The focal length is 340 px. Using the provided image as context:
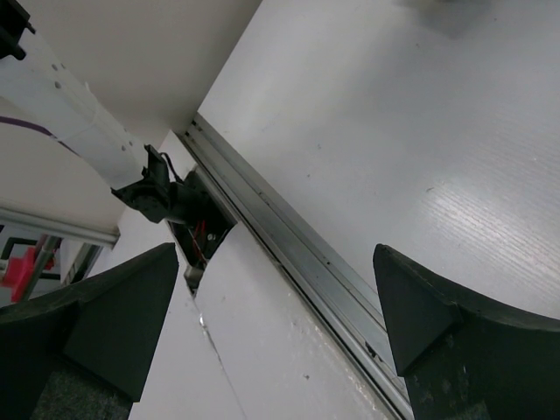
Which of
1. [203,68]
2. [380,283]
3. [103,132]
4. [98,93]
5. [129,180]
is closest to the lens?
[380,283]

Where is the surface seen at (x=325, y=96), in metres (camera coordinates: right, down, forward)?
(0.052, -0.150, 0.465)

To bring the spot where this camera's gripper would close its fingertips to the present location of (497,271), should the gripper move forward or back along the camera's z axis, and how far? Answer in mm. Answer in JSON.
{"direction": "forward", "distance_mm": 115}

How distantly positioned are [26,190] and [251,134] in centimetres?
49.4

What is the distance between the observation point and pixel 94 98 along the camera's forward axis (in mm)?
399

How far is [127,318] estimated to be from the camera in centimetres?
10.3

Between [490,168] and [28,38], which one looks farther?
[28,38]

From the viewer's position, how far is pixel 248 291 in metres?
0.440

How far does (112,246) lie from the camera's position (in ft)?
2.694

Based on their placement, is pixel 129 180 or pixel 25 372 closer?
pixel 25 372

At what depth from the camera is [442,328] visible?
0.271 feet

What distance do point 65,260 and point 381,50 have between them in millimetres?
1112

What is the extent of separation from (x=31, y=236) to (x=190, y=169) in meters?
1.417

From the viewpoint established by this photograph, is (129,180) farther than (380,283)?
Yes

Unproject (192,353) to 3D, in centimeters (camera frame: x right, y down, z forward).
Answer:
(-13.8, 21.0, 49.4)

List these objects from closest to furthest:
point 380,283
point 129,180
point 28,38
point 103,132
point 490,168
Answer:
point 380,283 < point 490,168 < point 28,38 < point 103,132 < point 129,180

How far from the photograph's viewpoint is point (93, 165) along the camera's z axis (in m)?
0.425

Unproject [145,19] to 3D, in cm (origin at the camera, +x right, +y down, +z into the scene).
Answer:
(-27.1, -35.8, 64.8)

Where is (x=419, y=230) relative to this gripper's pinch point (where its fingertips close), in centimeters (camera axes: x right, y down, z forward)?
(12.8, 0.2, 16.8)

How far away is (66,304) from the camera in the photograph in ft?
0.263

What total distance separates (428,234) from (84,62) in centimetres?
66.9

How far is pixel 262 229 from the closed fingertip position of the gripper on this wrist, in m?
0.329

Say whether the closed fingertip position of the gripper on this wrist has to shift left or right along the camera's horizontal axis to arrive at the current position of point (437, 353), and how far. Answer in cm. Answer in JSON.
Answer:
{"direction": "right", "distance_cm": 4.3}

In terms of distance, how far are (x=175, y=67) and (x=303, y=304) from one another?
22.93 inches

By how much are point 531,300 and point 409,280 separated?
0.201m

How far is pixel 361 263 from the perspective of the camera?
0.349m

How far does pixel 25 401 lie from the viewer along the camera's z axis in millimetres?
67
